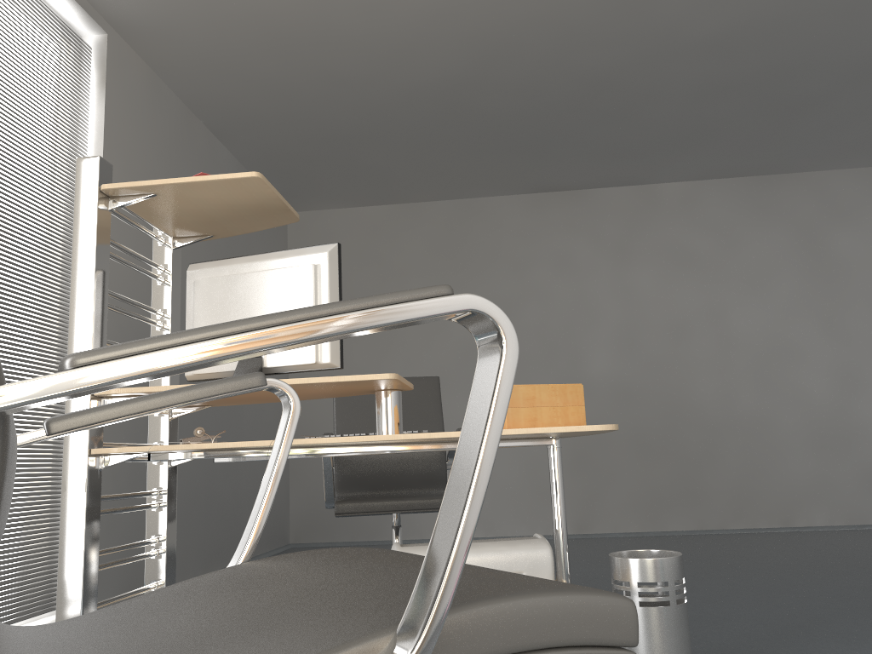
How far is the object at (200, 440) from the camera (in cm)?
246.6
